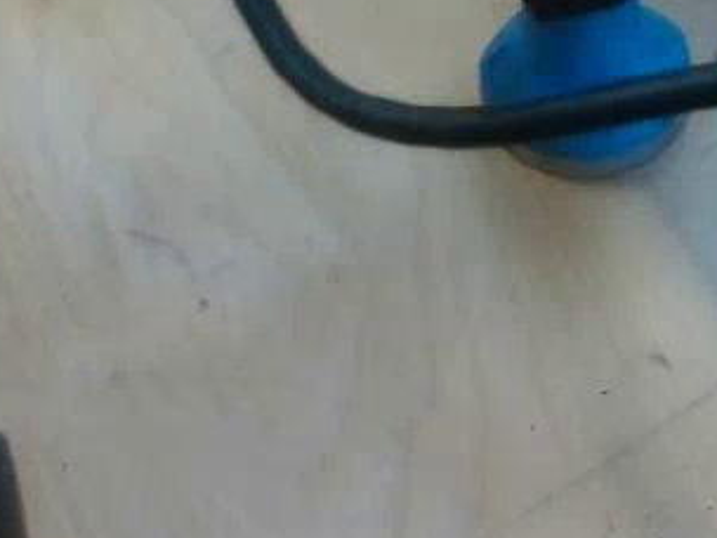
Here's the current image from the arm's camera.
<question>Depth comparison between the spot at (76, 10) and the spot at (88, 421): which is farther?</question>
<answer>The spot at (76, 10).</answer>
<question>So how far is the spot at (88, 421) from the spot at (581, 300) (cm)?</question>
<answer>About 11 cm.</answer>
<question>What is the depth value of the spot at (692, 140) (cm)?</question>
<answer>About 33 cm.</answer>
